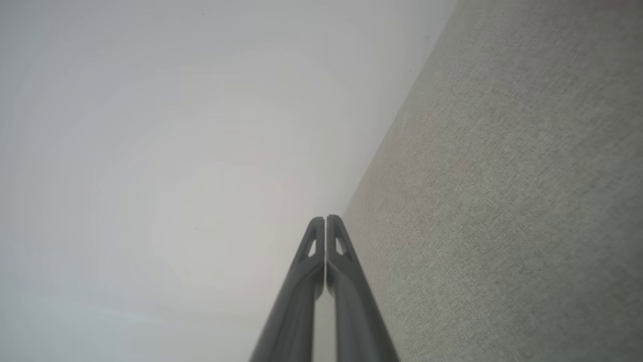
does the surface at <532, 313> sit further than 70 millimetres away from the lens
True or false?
true

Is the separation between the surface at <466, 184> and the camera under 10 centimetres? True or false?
false

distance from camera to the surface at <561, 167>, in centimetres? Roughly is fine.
14 centimetres

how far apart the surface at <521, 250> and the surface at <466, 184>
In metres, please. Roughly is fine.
0.07 metres

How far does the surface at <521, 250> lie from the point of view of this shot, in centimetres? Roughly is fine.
15 centimetres

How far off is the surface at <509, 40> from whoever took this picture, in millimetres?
201 millimetres

